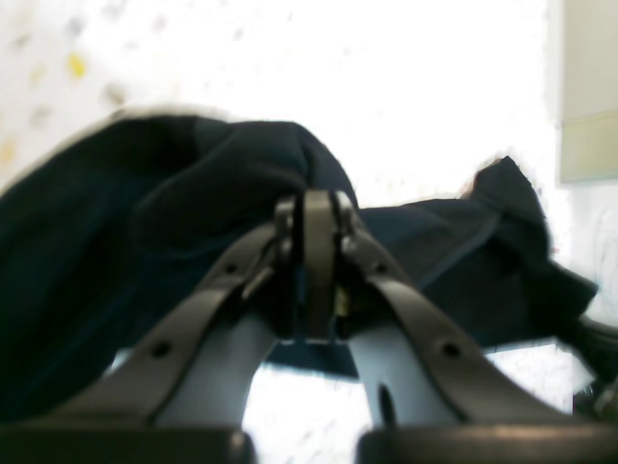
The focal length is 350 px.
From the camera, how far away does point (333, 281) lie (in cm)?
9.9

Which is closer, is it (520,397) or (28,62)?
(520,397)

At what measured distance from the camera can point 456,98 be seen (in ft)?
1.410

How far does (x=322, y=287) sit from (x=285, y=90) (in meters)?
0.230

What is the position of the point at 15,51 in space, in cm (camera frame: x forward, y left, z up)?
(18.6, 15.7, 9.6)

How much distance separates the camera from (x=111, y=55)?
0.699 ft

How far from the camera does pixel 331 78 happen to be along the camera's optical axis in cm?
31.4

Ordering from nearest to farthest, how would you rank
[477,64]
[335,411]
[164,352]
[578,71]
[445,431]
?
1. [445,431]
2. [164,352]
3. [335,411]
4. [477,64]
5. [578,71]

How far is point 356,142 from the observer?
33.3cm

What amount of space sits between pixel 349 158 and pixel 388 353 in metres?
0.271

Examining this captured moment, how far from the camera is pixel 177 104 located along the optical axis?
0.777 feet

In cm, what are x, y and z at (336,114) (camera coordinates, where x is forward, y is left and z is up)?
(31.8, -2.5, 10.6)

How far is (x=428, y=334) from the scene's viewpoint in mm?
65

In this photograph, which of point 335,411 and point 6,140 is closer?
point 6,140

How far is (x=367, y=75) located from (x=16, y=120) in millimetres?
279

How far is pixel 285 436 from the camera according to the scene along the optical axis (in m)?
0.287

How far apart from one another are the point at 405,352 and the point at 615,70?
0.785 metres

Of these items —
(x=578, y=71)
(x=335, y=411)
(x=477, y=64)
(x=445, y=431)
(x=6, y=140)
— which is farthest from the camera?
(x=578, y=71)

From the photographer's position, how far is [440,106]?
411mm

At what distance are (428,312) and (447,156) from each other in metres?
0.391

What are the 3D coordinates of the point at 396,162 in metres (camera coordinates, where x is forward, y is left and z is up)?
(0.365, -0.091, 0.073)

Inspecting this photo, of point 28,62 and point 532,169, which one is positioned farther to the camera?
point 532,169

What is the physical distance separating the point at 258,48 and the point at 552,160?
55.1cm
